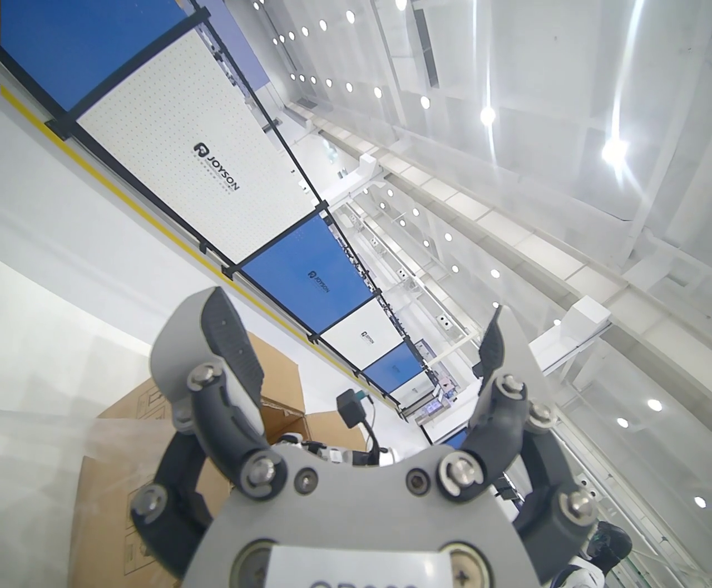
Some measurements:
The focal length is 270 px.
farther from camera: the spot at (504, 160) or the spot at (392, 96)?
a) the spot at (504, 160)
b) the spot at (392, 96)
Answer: b
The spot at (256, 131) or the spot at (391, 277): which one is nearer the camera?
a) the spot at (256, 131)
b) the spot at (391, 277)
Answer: a
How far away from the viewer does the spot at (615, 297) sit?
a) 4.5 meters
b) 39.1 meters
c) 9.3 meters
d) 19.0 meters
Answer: a
